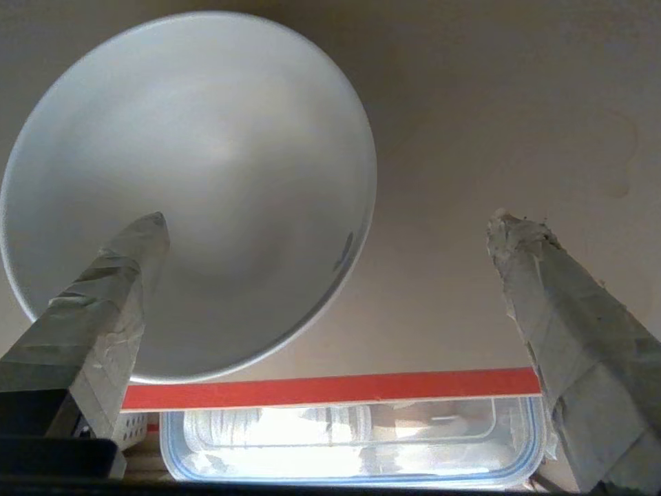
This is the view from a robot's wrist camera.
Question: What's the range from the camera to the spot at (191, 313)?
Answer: Approximately 0.157 metres

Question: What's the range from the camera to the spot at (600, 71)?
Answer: Approximately 0.207 metres

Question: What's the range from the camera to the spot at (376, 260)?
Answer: Approximately 0.192 metres

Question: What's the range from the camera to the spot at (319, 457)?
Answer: Approximately 0.351 metres

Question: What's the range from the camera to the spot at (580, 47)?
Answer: Approximately 0.212 metres

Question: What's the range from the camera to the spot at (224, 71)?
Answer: Approximately 0.174 metres

